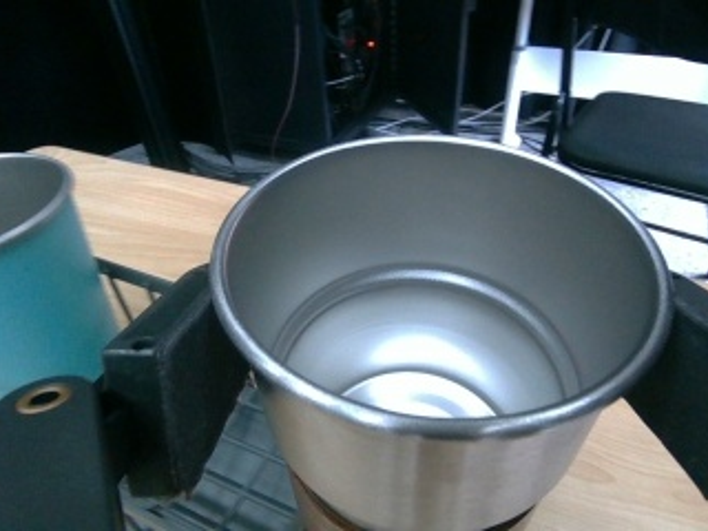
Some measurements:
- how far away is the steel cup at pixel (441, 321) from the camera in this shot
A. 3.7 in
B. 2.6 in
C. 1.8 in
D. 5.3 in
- D
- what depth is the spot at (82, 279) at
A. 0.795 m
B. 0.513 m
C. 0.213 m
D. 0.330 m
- C
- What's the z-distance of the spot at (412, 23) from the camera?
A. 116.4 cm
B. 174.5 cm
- B
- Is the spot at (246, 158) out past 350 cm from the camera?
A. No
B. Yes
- A
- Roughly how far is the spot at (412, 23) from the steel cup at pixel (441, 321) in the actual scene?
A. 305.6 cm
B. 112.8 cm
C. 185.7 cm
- C
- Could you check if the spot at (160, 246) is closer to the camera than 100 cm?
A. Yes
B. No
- A
